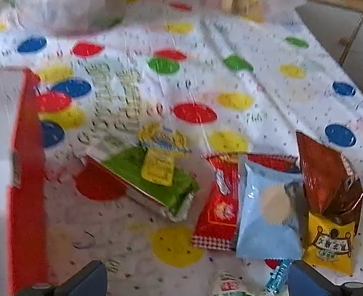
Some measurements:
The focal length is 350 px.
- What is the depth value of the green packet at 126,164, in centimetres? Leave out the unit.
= 32.9
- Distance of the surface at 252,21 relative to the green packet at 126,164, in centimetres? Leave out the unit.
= 44.9
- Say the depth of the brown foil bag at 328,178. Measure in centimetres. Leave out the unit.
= 30.6
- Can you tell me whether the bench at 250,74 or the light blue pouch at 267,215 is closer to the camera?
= light blue pouch
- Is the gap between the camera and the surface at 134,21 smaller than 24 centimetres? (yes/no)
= No.
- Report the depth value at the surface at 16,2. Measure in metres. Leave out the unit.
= 0.495
